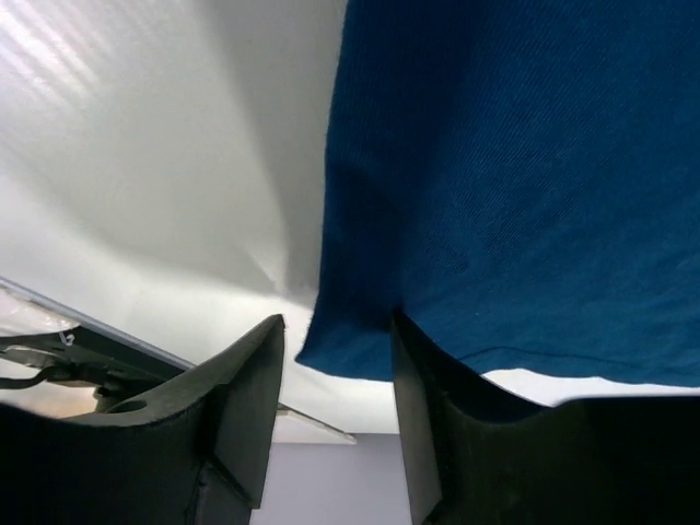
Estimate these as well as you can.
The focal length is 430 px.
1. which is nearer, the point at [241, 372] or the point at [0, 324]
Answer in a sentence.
The nearer one is the point at [241, 372].
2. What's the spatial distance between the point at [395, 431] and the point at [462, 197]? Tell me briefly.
Roughly 388 mm in a straight line.
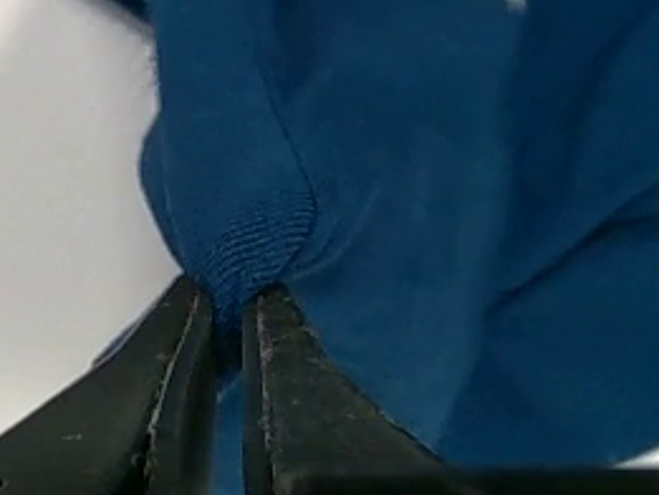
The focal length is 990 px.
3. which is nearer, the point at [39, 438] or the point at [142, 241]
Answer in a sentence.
The nearer one is the point at [39, 438].
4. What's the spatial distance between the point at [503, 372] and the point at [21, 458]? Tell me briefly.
Roughly 216 mm in a straight line.
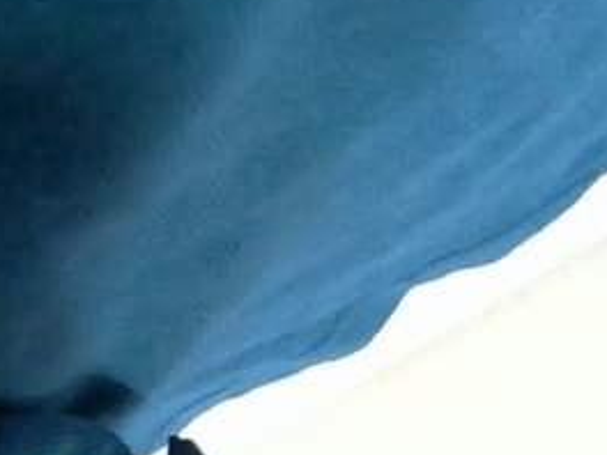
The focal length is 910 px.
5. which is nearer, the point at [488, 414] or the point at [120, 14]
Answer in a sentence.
The nearer one is the point at [120, 14].
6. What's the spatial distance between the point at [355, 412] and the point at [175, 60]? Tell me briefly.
Roughly 431 mm in a straight line.
